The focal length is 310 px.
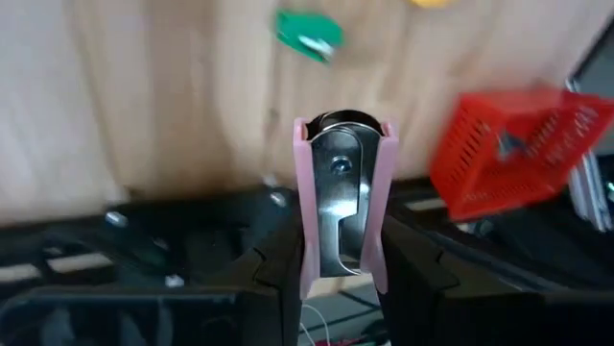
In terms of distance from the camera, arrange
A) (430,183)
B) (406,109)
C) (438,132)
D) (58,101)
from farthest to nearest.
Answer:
(430,183)
(438,132)
(406,109)
(58,101)

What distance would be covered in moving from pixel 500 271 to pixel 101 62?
30.9 cm

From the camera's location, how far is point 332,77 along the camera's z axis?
0.705 ft

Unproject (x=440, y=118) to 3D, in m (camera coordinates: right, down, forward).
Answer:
(0.119, -0.053, 0.280)

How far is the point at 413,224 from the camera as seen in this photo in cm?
27.6

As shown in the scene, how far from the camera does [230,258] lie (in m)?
0.217

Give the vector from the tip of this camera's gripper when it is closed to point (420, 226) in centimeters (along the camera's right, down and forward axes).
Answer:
(8.8, 2.4, 16.3)

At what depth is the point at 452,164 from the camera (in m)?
0.283

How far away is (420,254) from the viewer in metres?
0.073

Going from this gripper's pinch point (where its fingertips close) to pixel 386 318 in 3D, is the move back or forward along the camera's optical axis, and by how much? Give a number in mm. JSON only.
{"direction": "back", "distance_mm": 23}

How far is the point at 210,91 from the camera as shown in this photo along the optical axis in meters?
0.189

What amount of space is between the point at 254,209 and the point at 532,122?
30.7 centimetres

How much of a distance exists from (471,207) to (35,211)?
343 mm

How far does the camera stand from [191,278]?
7.86 inches

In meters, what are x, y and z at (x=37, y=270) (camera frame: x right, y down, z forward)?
(-0.175, 0.060, 0.198)

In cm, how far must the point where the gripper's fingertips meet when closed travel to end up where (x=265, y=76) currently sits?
12.6

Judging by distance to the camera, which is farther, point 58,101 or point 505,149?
point 505,149

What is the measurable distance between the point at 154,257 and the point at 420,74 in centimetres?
23.8

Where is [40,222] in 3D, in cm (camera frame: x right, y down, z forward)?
(-17.1, 2.9, 19.6)

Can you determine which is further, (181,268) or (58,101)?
(181,268)

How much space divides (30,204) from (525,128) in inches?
17.02

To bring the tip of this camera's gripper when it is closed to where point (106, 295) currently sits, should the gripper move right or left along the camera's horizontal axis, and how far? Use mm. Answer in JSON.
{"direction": "left", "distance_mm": 33}

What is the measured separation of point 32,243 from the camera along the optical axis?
19.6 cm

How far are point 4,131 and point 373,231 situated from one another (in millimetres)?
196

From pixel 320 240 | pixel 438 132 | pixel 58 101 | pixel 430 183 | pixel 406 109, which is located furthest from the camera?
pixel 430 183

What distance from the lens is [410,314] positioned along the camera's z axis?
0.072m

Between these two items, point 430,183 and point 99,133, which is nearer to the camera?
point 99,133
